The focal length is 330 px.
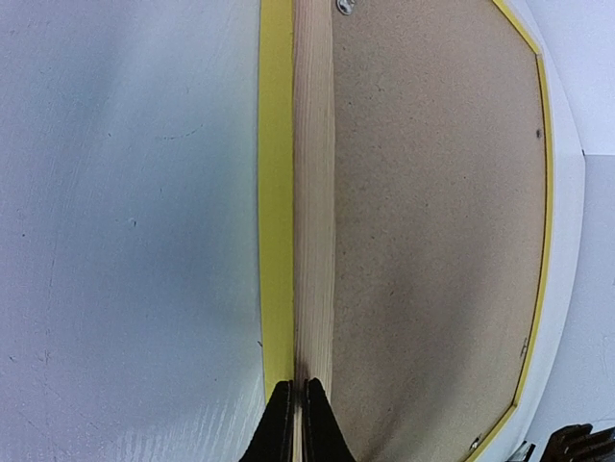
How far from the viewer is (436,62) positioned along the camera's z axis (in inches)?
5.87

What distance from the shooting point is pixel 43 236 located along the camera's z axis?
6.6 centimetres

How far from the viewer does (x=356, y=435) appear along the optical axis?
13.5 centimetres

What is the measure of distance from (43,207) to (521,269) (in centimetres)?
32.2

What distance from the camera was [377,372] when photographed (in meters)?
0.14

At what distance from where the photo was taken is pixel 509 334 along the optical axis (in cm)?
24.8

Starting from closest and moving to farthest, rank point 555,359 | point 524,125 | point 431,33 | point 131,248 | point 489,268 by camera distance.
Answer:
point 131,248, point 431,33, point 489,268, point 524,125, point 555,359

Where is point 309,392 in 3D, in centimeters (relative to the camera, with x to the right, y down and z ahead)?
(0.3, 4.6, 8.3)

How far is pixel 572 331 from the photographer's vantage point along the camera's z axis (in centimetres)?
55.0

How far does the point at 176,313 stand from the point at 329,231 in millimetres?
57

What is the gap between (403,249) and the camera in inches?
5.47

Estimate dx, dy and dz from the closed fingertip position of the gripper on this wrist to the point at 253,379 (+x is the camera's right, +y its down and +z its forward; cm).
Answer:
(-1.5, 0.1, 1.2)

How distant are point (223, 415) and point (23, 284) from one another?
0.08 metres

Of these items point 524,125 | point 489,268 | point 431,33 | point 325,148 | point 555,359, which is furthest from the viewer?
point 555,359

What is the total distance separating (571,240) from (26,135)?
0.74m

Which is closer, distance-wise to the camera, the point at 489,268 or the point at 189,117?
the point at 189,117

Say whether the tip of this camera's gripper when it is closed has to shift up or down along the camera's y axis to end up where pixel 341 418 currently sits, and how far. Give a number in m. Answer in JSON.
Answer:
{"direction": "down", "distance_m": 0.033}

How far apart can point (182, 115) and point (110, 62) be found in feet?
0.09

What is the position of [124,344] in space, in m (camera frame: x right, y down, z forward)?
(-0.050, 0.034, 0.080)

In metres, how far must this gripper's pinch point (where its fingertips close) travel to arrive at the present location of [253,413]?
0.03

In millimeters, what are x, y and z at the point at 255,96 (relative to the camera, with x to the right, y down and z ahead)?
(-14, -41, 98)

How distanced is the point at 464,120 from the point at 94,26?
18.2 cm

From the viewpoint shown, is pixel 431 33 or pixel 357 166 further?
pixel 431 33

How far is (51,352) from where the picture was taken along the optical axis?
68 millimetres

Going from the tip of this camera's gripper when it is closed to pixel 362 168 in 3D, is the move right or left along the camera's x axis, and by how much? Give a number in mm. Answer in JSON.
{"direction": "right", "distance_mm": 25}

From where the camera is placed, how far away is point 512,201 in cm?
21.8

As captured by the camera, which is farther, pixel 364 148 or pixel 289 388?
pixel 364 148
